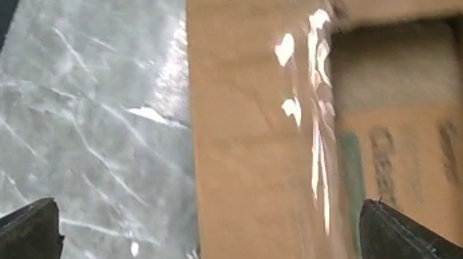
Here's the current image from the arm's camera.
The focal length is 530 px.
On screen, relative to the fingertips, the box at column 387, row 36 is higher.
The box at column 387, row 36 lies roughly 11 cm from the fingertips.
